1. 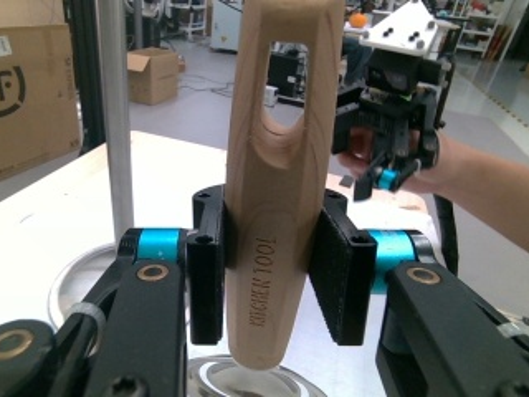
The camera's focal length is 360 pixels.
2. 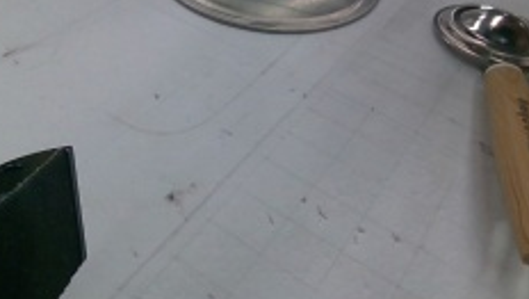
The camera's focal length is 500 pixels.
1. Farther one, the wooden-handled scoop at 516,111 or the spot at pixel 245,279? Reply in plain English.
Of the wooden-handled scoop at 516,111 and the spot at pixel 245,279, the one sitting further away is the wooden-handled scoop at 516,111.
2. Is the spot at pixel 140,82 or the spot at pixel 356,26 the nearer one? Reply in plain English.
Out of the spot at pixel 140,82 and the spot at pixel 356,26, closest to the camera is the spot at pixel 140,82.
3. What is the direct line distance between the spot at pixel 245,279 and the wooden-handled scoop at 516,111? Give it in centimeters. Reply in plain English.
A straight line from the spot at pixel 245,279 to the wooden-handled scoop at 516,111 would be 14.2 cm long.
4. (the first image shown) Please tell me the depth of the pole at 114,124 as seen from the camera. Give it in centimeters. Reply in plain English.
In camera coordinates, the pole at 114,124 has a depth of 25.5 cm.
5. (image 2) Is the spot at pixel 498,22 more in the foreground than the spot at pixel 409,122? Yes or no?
No
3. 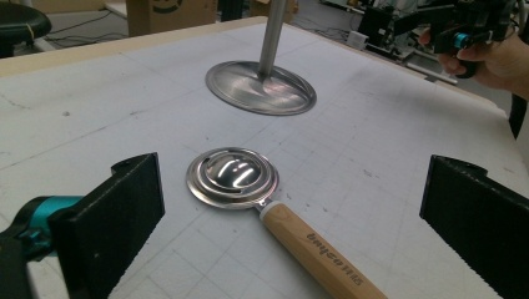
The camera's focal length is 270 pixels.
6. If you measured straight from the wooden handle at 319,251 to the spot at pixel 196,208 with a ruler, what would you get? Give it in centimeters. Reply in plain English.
Straight-line distance, the wooden handle at 319,251 to the spot at pixel 196,208: 8.9 cm.
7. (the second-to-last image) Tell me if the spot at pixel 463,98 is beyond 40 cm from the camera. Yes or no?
No
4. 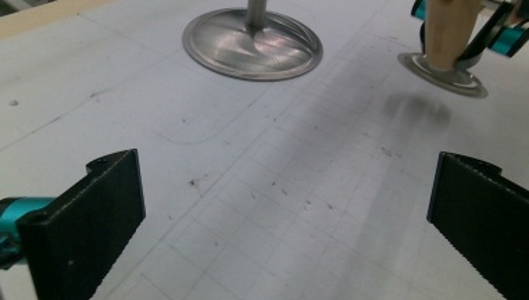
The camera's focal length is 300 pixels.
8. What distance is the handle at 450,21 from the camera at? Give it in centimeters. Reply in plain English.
The handle at 450,21 has a depth from the camera of 17.9 cm.
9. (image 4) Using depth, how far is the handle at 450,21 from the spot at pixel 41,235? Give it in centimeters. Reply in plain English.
The Euclidean distance from the handle at 450,21 to the spot at pixel 41,235 measures 21.6 cm.
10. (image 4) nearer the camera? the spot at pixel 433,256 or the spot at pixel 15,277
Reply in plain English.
Of the spot at pixel 433,256 and the spot at pixel 15,277, the shallower in depth is the spot at pixel 15,277.
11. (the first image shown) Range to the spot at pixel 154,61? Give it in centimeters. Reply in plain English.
The distance between the lens and the spot at pixel 154,61 is 259.1 cm.
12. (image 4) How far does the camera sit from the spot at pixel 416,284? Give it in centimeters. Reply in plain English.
The depth of the spot at pixel 416,284 is 16.9 cm.
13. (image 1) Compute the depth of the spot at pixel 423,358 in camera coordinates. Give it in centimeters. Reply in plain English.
The camera is separated from the spot at pixel 423,358 by 5.9 cm.
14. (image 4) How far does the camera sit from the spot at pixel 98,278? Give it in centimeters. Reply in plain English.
The photo places the spot at pixel 98,278 at a depth of 6.8 cm.
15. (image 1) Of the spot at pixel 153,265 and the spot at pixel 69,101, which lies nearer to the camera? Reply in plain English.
Out of the spot at pixel 153,265 and the spot at pixel 69,101, closest to the camera is the spot at pixel 153,265.
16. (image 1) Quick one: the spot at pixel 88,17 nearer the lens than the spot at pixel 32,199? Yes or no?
No
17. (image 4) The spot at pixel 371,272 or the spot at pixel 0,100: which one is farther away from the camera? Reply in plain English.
Checking the spot at pixel 371,272 against the spot at pixel 0,100, the farther from the camera turns out to be the spot at pixel 0,100.
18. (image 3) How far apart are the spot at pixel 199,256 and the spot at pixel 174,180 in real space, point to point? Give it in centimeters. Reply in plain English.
Measured in 3D, the distance from the spot at pixel 199,256 to the spot at pixel 174,180 is 6.8 cm.
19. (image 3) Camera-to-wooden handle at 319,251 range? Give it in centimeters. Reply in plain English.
In camera coordinates, the wooden handle at 319,251 has a depth of 16.1 cm.
